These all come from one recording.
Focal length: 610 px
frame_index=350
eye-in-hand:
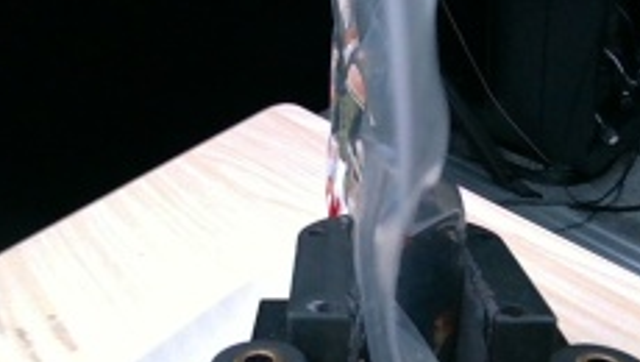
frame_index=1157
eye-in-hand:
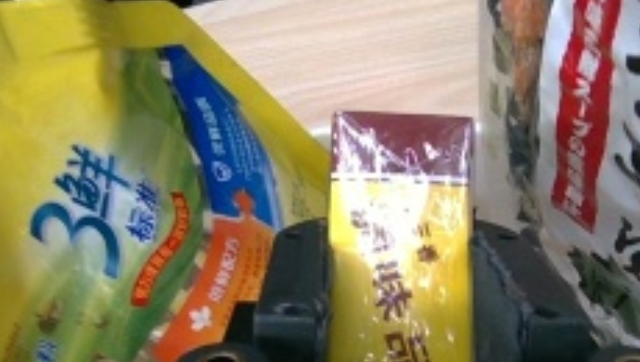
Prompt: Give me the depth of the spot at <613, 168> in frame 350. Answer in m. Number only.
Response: 1.52

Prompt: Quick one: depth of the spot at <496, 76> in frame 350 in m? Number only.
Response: 1.50

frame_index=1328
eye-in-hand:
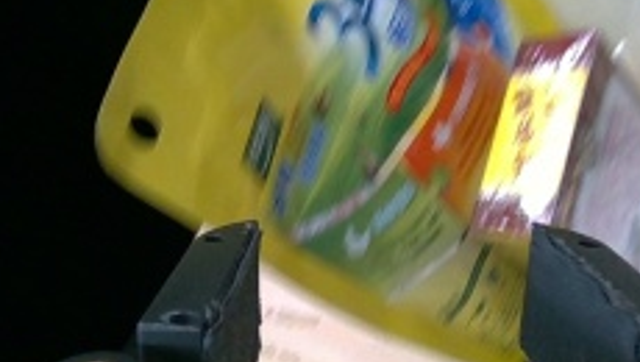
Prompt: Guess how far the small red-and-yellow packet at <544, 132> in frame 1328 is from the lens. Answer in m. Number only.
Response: 0.17

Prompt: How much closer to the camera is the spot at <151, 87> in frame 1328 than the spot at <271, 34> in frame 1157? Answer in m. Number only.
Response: 0.31

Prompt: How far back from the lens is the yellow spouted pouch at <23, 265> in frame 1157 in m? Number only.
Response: 0.14

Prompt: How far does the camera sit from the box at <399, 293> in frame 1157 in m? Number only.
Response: 0.10

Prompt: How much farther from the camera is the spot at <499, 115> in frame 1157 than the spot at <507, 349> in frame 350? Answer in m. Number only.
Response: 0.08

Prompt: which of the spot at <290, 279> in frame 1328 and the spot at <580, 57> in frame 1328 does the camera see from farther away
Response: spot at <580, 57> in frame 1328

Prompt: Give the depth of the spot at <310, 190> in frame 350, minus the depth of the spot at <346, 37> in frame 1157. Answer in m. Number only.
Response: 0.15

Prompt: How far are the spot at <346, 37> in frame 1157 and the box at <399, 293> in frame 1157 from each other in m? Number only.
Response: 0.31

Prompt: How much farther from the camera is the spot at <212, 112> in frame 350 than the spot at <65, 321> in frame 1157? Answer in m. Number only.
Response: 1.17

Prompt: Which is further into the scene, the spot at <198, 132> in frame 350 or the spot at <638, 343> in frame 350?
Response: spot at <198, 132> in frame 350

